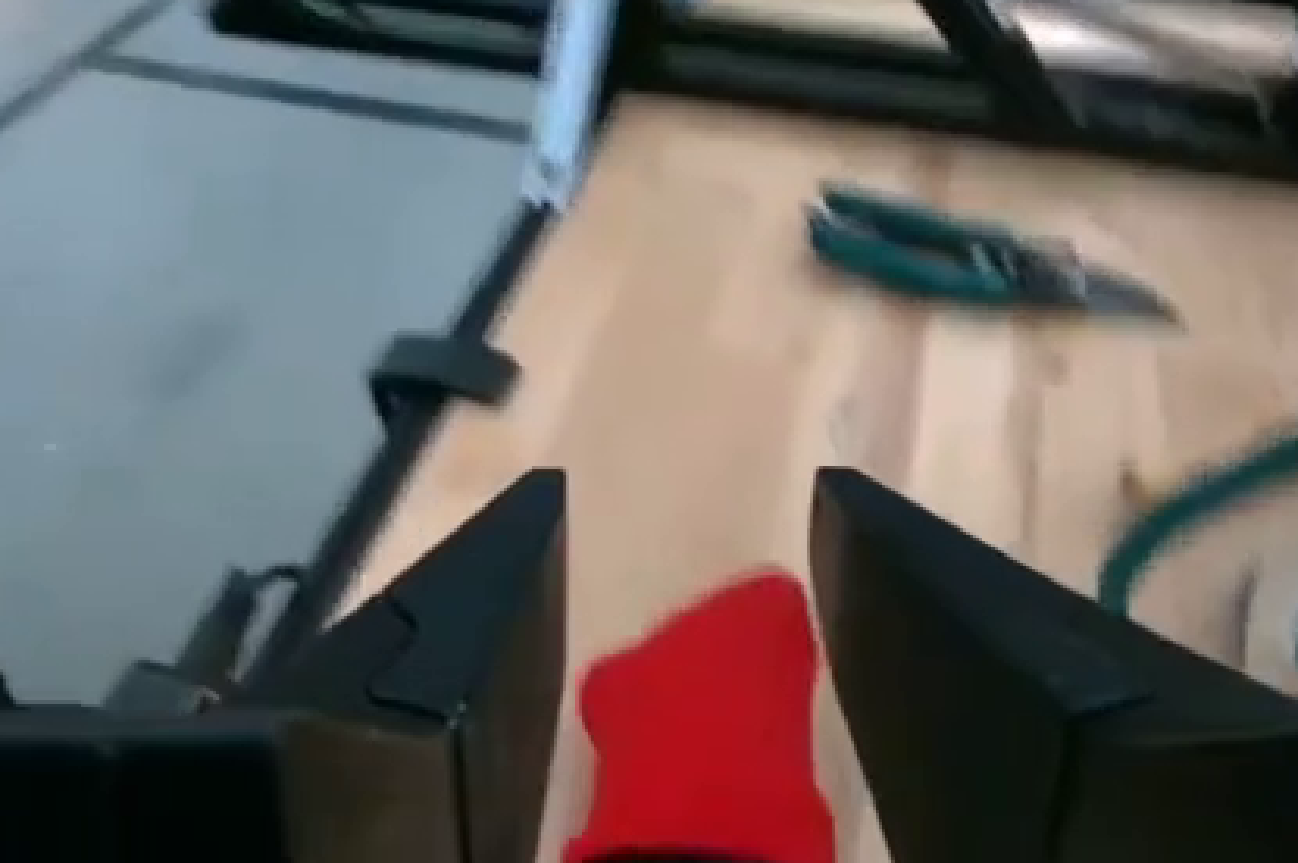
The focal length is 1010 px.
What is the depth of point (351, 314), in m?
1.573
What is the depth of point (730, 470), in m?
0.396
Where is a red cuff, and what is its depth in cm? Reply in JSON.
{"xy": [699, 723], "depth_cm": 26.5}
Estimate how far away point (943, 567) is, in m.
0.079
